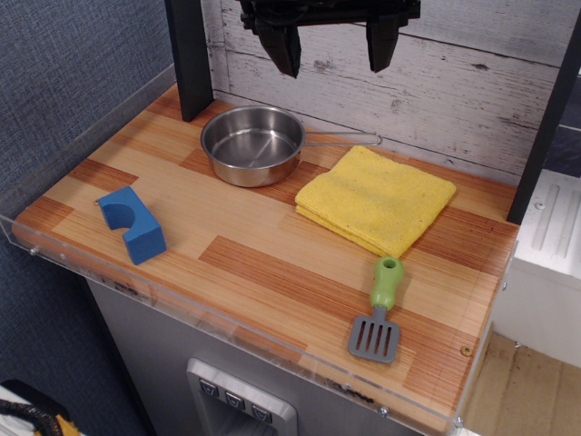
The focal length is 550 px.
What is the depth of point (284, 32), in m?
0.321
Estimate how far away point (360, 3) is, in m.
0.310
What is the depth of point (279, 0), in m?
0.299
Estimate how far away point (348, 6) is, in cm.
31.1
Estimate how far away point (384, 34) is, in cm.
31.0
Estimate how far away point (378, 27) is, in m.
0.305
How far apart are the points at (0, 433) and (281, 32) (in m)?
0.256
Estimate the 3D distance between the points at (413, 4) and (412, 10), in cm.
0.3
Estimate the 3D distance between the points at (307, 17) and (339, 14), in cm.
1.9
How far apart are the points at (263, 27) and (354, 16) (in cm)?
5.2
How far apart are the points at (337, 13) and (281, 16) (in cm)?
3.2
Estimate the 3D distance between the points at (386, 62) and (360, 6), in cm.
4.0
